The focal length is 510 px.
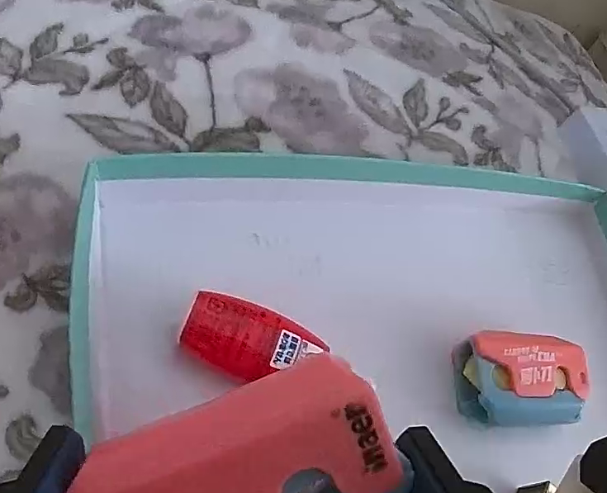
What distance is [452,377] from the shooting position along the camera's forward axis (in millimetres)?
211

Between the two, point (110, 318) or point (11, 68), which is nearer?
point (110, 318)

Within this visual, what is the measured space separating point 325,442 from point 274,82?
21.7 cm

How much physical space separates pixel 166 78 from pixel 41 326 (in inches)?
5.68

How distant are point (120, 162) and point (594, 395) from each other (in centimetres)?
25.9

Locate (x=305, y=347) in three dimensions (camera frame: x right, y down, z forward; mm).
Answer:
(1, 35, 176)

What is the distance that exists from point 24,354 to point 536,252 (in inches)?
10.26

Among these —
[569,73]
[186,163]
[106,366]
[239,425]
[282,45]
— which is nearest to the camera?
[239,425]

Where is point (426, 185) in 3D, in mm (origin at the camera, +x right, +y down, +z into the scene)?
(60, -30, 240)

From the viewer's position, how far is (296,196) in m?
0.225

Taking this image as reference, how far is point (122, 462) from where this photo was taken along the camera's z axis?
0.300 feet

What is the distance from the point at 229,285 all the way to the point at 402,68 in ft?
0.646

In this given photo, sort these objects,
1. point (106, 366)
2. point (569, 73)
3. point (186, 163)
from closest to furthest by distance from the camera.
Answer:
point (106, 366) → point (186, 163) → point (569, 73)

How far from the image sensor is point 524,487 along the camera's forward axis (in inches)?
7.55

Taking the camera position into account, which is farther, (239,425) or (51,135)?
(51,135)

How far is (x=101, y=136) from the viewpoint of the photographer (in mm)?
219

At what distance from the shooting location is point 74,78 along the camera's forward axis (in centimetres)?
23.2

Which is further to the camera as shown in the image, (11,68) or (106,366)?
(11,68)

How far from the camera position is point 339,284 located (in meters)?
0.216

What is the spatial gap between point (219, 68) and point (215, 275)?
4.98 inches

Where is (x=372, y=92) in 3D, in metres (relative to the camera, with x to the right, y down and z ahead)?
(0.042, -0.092, 0.291)

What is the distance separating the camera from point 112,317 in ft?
0.587

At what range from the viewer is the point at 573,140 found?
1.103 feet
